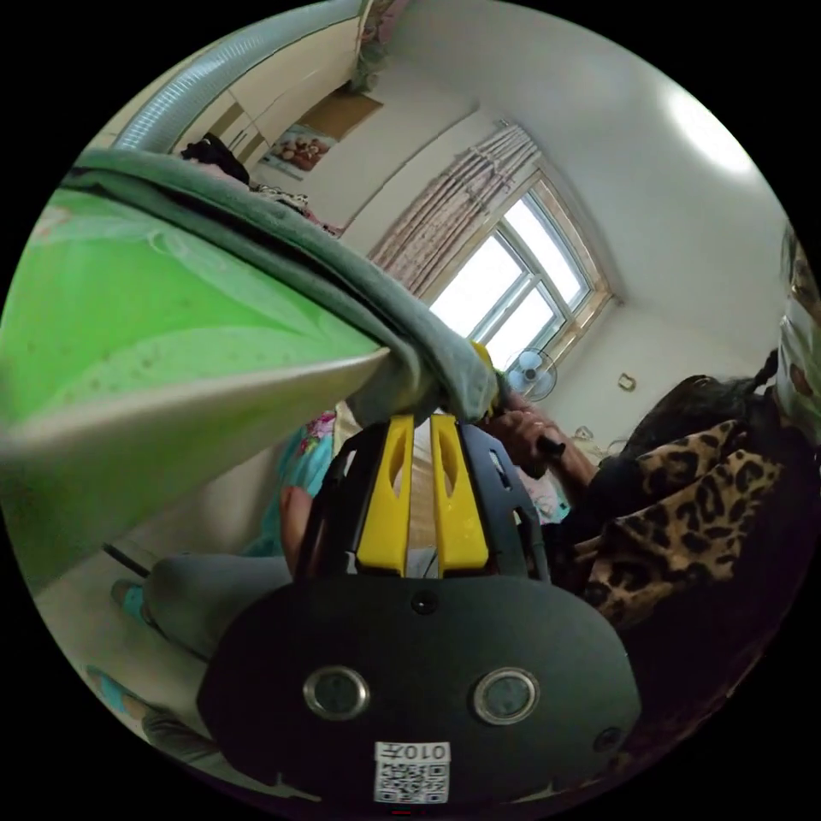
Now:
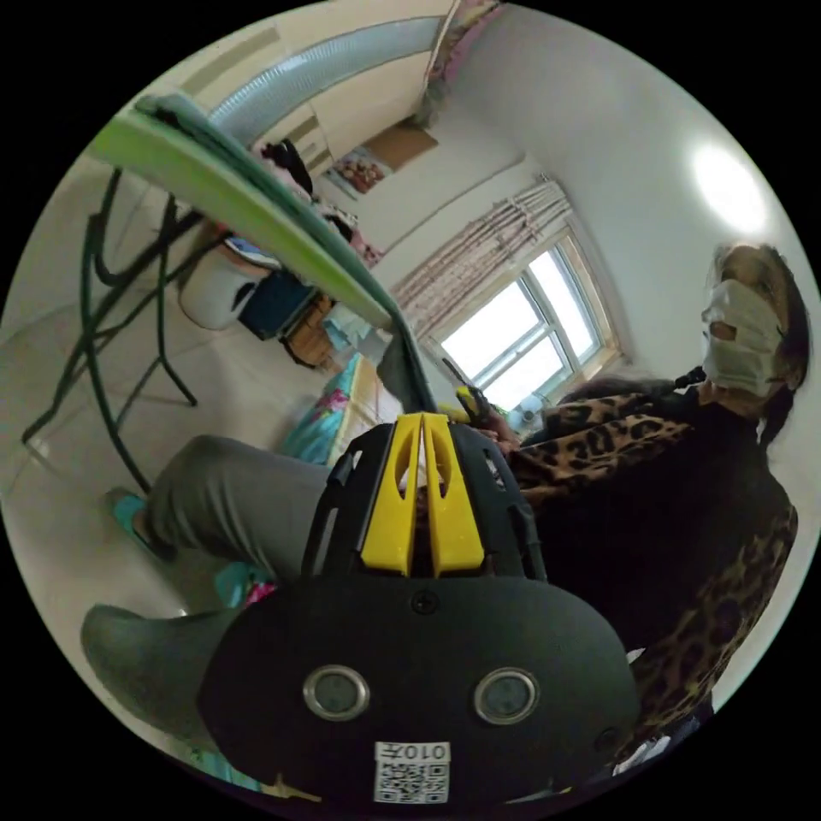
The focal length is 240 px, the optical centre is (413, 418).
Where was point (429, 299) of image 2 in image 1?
[403, 269]
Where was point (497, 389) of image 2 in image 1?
[492, 350]
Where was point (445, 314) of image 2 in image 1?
[423, 281]
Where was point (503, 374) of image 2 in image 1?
[495, 332]
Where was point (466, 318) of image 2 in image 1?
[447, 282]
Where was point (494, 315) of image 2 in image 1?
[475, 273]
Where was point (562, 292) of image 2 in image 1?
[542, 239]
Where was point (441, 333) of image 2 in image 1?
[423, 303]
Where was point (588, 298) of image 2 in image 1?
[571, 241]
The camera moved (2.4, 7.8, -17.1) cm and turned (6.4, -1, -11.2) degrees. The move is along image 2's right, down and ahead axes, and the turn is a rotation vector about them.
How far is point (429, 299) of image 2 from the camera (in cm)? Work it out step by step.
Match in image 1: (403, 269)
Lens distortion: too large to triangulate
Estimated depth ≈ 201.0 cm
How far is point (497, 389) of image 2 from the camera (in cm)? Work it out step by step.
Match in image 1: (492, 350)
Lens distortion: small
Corrected for the turn = (492, 350) rotated by (-6.4, 1, 11.2) degrees = (504, 394)
Shift in x = 504 − 497 = 7 px, too small to triangulate
Estimated depth ≈ 305.3 cm
